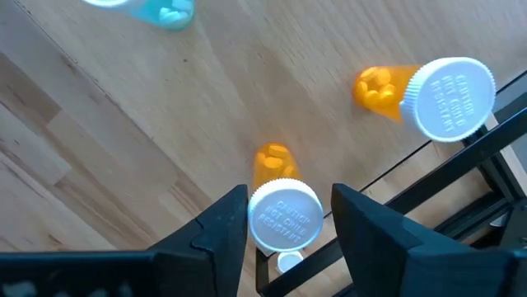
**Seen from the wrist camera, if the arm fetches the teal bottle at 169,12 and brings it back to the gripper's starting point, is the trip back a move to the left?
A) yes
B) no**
B)

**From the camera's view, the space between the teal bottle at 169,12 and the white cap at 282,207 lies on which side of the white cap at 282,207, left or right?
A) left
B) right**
A)

